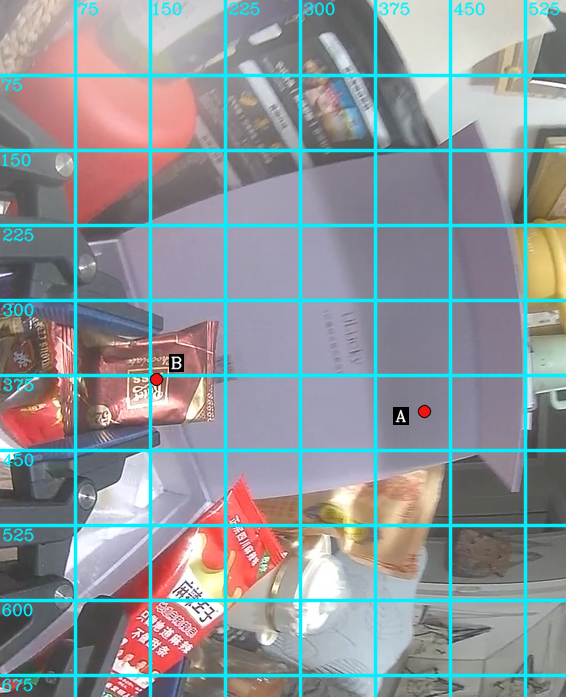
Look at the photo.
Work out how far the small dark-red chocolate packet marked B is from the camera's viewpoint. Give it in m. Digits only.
0.109
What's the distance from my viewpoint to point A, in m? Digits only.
0.223
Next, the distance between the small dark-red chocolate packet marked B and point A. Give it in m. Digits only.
0.186
